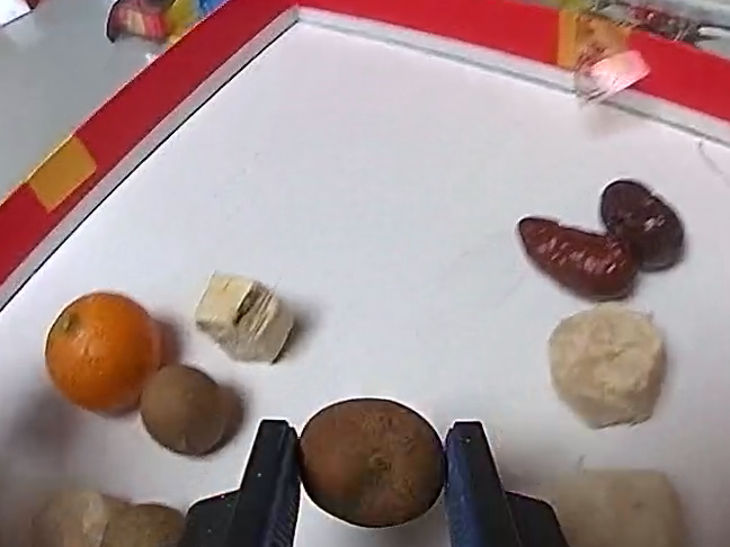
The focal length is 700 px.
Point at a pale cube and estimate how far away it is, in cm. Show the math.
Location: (247, 320)
Opposite edges: (199, 297), (288, 341)
Size in pixels = sqrt((288 - 199)^2 + (341 - 297)^2) = 99 px
Real size ≈ 2.5 cm
Depth = focal length * real size / size in pixels = 700 * 2.5 / 99 = 17.7 cm
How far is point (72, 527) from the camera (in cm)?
14.7
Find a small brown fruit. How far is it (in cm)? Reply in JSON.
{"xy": [188, 410], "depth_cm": 15.7}
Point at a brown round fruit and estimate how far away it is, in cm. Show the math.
Location: (374, 477)
Opposite edges: (365, 398), (380, 528)
Size in pixels = sqrt((380 - 365)^2 + (528 - 398)^2) = 131 px
Real size ≈ 2.3 cm
Depth = focal length * real size / size in pixels = 700 * 2.3 / 131 = 12.3 cm
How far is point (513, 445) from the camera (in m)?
0.152
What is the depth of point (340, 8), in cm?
26.6
